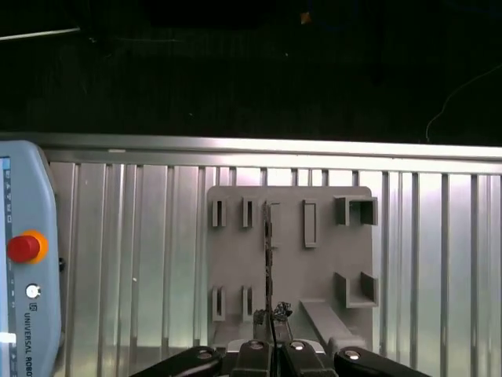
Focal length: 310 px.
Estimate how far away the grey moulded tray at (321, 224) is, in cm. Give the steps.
Physical size ≈ 20.3 cm
Opposite edges: (209, 269), (371, 269)
Size in the image = 371 - 209 = 162 px
Distance = focal length * physical size / size in the image = 310 * 20.3 / 162 = 38.8 cm
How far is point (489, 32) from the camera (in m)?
1.216
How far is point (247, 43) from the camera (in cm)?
119.0
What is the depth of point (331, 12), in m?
1.201
